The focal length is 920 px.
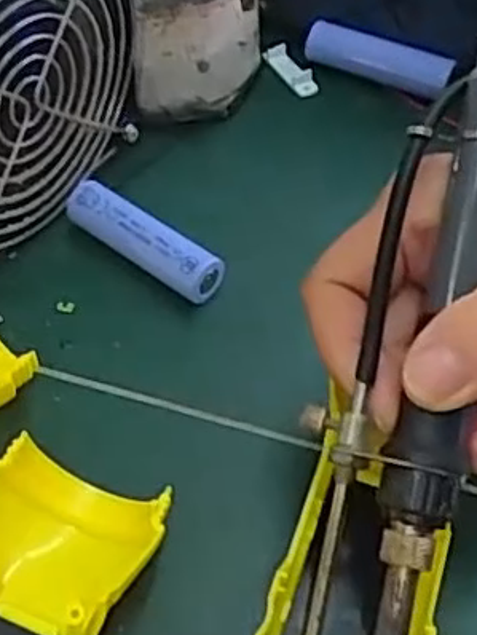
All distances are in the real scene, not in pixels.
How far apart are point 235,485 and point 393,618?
0.072m

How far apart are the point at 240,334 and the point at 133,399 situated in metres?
0.048

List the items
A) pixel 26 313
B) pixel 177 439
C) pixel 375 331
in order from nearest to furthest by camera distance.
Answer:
1. pixel 375 331
2. pixel 177 439
3. pixel 26 313

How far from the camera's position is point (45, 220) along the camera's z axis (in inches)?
13.79

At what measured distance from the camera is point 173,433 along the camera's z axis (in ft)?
0.977

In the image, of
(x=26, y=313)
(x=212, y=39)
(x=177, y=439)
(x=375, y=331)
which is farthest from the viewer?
(x=212, y=39)

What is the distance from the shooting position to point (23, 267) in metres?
0.340

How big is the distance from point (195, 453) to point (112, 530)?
3.9cm

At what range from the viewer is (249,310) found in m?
0.335

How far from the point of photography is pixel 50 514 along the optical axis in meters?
0.268

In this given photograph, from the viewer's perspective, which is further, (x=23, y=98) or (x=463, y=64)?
(x=463, y=64)

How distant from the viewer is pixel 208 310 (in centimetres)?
33.0

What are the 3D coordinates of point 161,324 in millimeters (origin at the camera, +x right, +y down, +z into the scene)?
(-27, 3, 324)

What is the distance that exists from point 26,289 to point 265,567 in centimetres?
13.5

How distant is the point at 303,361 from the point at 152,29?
14.0cm

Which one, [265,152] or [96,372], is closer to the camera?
[96,372]

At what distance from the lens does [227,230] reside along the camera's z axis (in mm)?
357

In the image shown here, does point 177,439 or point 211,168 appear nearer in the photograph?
point 177,439

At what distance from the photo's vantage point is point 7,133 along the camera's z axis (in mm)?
307

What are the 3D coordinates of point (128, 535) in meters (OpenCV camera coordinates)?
(-0.032, 0.064, 0.267)

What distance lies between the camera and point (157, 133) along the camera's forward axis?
0.385 meters

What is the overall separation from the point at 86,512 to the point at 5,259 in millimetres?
114

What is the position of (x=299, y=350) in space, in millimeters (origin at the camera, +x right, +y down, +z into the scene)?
(21, 12, 328)
